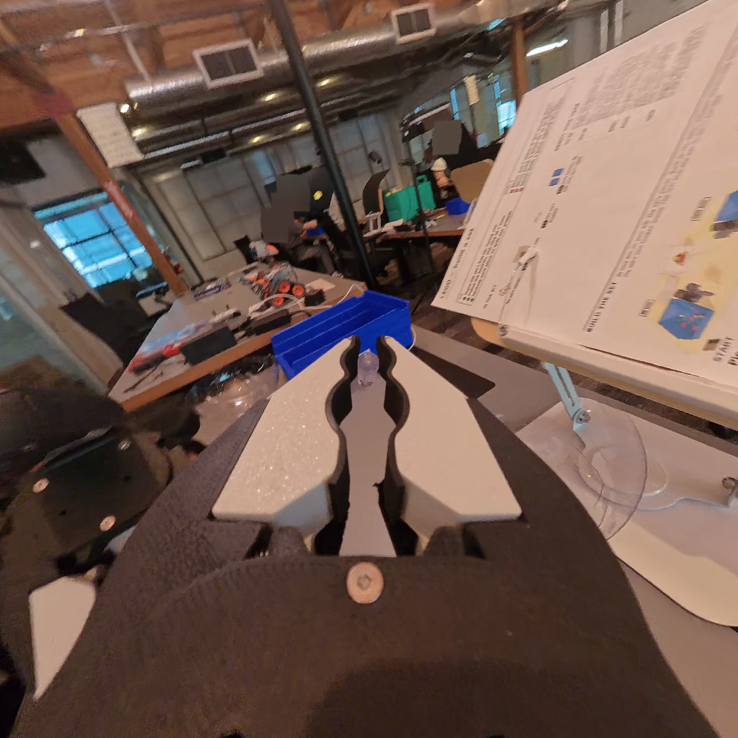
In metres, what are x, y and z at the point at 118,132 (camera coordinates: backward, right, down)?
(-2.098, -1.694, -1.601)

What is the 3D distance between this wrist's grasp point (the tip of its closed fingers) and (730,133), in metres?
0.30

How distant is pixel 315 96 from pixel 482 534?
1206 millimetres

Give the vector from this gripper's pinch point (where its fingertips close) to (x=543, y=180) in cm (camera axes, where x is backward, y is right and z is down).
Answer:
(-17.9, 18.6, -18.7)

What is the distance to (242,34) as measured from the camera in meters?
4.02

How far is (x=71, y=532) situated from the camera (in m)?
0.16

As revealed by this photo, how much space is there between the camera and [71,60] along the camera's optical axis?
3.52 metres

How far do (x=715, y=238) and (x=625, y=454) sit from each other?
0.23 m

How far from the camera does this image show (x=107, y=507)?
0.17 m

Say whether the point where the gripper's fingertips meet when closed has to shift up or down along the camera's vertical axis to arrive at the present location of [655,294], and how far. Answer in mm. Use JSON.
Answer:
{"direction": "up", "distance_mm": 40}

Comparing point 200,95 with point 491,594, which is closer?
point 491,594

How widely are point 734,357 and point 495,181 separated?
31.5 centimetres

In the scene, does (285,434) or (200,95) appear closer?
(285,434)

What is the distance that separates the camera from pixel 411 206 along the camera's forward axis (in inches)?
120.16

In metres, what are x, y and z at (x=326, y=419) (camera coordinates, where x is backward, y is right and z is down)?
(-0.086, -0.012, 0.014)

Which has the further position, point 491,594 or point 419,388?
point 419,388

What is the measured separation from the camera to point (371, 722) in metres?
0.04

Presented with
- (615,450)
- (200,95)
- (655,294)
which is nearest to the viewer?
(655,294)

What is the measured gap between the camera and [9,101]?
11.189ft

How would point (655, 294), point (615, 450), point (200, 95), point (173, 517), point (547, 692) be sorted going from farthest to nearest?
point (200, 95), point (615, 450), point (655, 294), point (173, 517), point (547, 692)

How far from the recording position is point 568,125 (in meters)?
0.32

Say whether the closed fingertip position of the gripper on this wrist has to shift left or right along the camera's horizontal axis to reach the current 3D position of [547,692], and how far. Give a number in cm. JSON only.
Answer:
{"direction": "right", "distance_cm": 2.2}

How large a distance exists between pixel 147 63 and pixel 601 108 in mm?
5635

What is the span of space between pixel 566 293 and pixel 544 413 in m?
0.21

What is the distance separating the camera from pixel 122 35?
10.572 ft

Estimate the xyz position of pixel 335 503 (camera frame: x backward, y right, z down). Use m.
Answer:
(-0.072, -0.008, 0.032)

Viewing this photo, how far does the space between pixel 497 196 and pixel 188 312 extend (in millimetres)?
1607
